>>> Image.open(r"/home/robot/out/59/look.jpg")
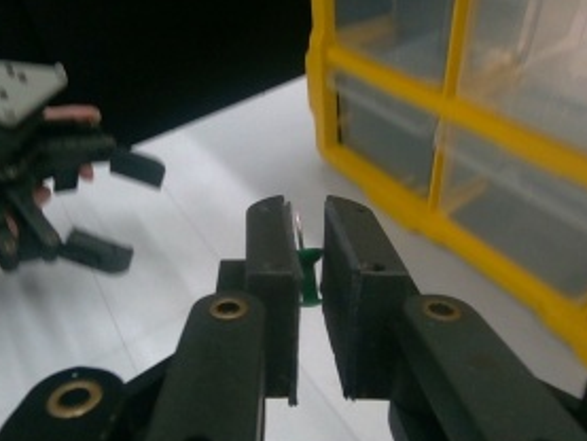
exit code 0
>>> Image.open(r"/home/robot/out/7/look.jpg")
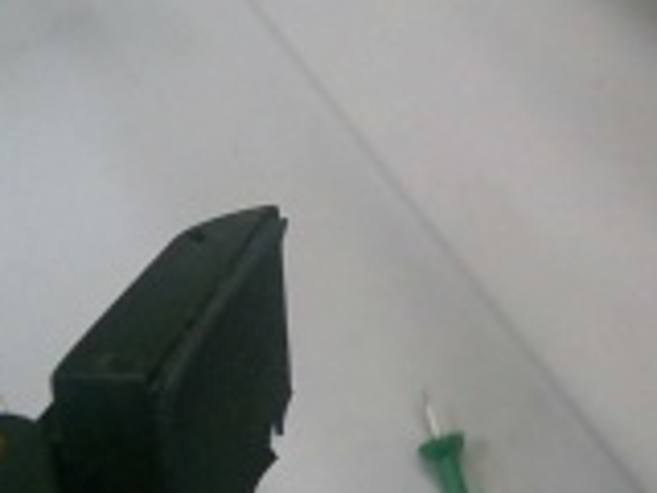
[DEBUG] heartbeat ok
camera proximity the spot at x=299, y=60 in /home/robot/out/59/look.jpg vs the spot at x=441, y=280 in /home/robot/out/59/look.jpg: The spot at x=441, y=280 in /home/robot/out/59/look.jpg.
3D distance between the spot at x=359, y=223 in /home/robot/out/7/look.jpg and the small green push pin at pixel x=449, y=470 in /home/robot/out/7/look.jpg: 6.1 cm.
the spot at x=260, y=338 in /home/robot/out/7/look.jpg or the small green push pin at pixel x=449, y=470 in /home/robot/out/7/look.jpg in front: The spot at x=260, y=338 in /home/robot/out/7/look.jpg.
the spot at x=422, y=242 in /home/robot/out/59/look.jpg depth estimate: 36.9 cm.
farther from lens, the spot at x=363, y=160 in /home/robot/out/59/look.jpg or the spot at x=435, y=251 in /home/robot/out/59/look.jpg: The spot at x=363, y=160 in /home/robot/out/59/look.jpg.
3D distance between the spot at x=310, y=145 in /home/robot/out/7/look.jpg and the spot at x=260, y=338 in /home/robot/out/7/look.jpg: 12.8 cm.
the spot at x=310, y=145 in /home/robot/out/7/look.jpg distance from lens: 21.3 cm.
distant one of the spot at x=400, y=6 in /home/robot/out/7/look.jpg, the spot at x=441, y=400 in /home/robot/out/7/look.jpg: The spot at x=400, y=6 in /home/robot/out/7/look.jpg.
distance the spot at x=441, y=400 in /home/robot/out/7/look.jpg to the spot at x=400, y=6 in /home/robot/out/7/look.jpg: 10.8 cm.
